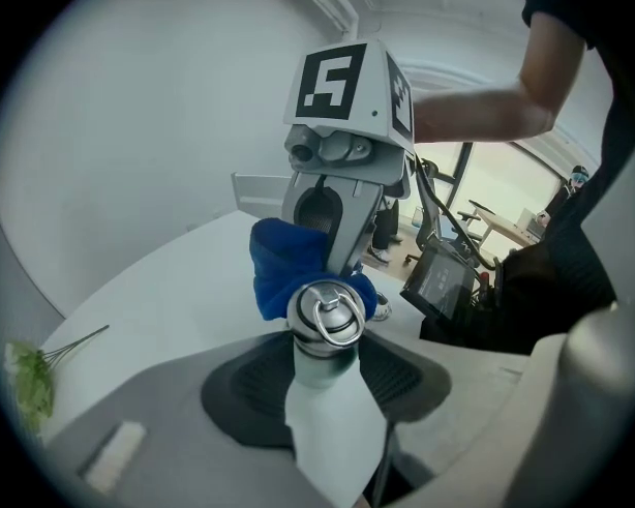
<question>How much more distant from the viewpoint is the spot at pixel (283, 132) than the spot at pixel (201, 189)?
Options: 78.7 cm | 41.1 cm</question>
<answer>41.1 cm</answer>
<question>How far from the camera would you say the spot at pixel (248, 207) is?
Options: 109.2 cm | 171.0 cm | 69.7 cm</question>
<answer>69.7 cm</answer>
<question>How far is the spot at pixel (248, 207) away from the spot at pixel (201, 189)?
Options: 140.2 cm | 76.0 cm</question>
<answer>76.0 cm</answer>
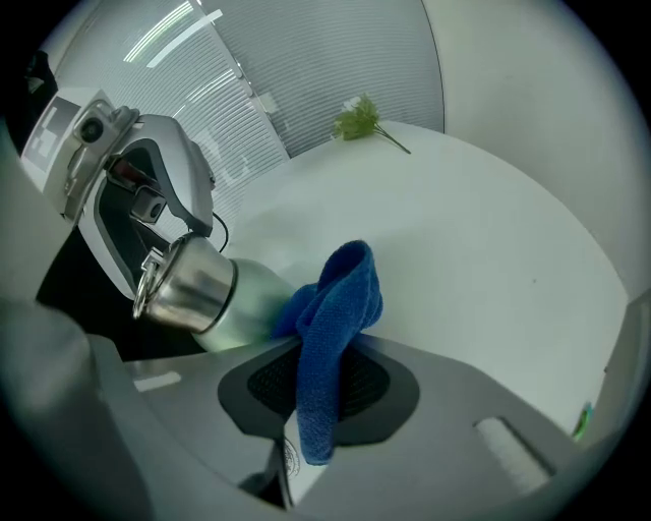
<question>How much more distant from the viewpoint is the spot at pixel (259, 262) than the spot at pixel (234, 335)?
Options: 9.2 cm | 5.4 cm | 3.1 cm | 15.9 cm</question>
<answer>15.9 cm</answer>
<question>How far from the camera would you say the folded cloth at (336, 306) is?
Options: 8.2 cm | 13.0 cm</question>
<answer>8.2 cm</answer>
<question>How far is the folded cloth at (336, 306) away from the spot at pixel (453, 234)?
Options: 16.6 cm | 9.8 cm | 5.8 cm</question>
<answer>16.6 cm</answer>
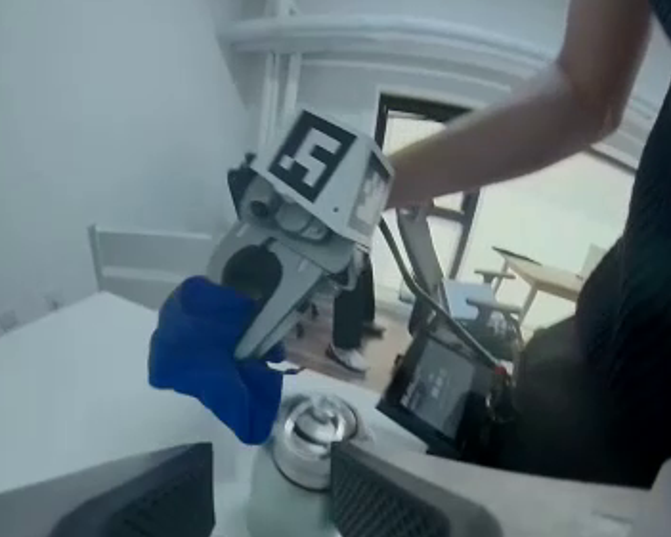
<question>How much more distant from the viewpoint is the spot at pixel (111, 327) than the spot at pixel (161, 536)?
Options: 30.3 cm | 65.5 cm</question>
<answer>30.3 cm</answer>
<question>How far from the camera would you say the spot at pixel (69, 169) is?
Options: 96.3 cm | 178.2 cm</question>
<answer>96.3 cm</answer>
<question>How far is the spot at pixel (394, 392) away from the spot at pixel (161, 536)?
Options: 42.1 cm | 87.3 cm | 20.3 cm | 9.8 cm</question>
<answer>20.3 cm</answer>
